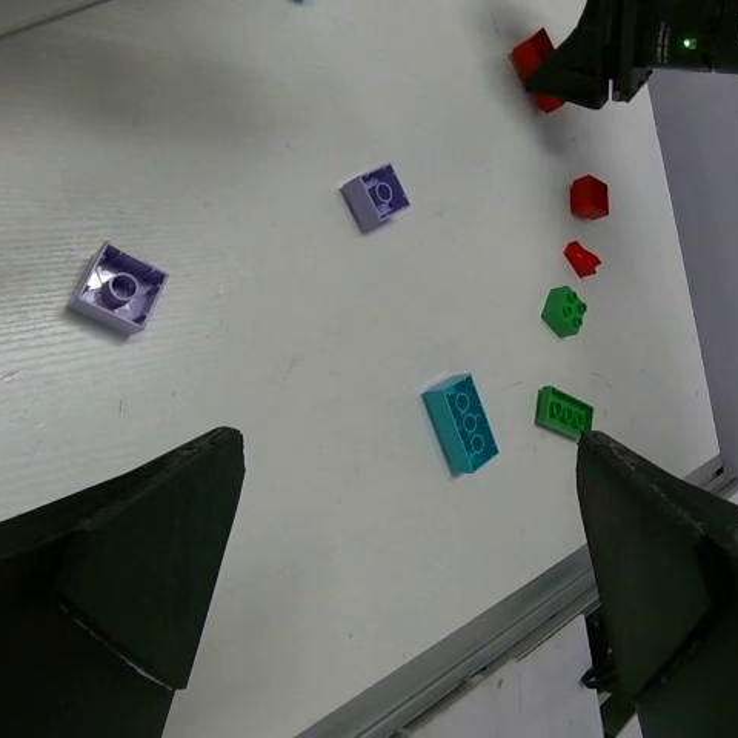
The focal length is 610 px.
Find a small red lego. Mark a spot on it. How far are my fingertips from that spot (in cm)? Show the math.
Where the fingertips would meet: pixel (406, 442), depth ≈ 14.9 cm
Small red lego: pixel (588, 192), depth ≈ 56.4 cm
Ahead = object depth - fingertip depth = 56.4 - 14.9 = 41.5 cm
Right of the fingertips ≈ 15.5 cm
Down from the fingertips ≈ -18.7 cm
Straight-line distance = √(ahead² + right² + down²) = √(41.5² + 15.5² + (-18.7)²) = 48.1 cm
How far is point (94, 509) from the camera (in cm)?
9.2
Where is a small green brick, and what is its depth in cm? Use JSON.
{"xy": [560, 414], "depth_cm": 51.4}
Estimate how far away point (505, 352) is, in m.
0.492
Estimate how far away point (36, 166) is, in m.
0.283
